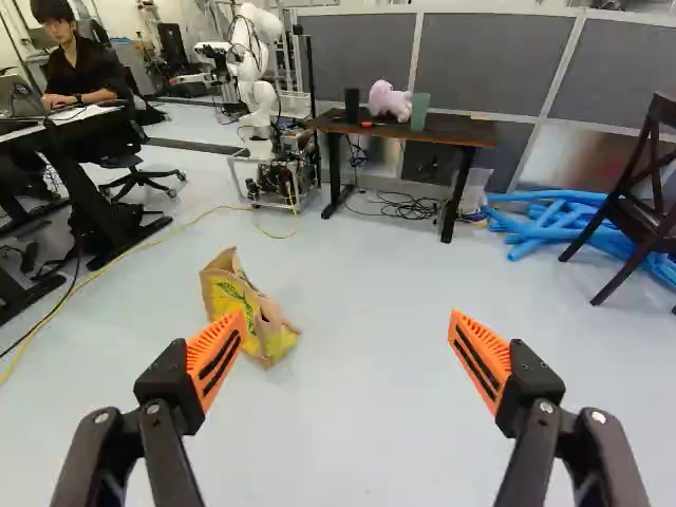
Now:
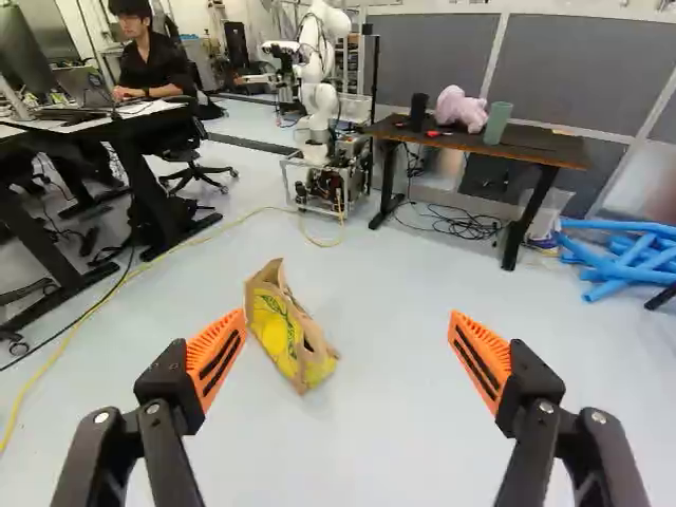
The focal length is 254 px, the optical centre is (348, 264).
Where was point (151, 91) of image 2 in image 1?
[83, 97]
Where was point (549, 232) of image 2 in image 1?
[478, 207]
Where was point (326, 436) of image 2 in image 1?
[292, 401]
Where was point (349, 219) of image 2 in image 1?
[302, 211]
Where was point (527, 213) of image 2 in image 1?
[456, 191]
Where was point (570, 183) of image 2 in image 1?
[490, 162]
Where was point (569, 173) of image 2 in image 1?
[486, 153]
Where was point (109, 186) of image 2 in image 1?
[45, 200]
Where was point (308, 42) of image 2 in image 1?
[241, 42]
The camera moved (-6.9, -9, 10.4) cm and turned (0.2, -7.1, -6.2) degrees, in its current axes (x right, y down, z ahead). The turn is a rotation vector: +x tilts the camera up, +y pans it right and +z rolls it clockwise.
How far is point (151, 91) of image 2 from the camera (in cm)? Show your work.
In image 1: (83, 97)
Lens distortion: too large to triangulate
Depth by eye ≈ 139.5 cm
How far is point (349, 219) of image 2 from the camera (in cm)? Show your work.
In image 1: (302, 211)
Lens distortion: small
With the camera's turn undone = (302, 211) rotated by (-0.2, 7.1, 6.2) degrees = (340, 210)
Parallax in x = 340 - 349 = -9 px, too small to triangulate
Depth by eye ≈ 185.2 cm
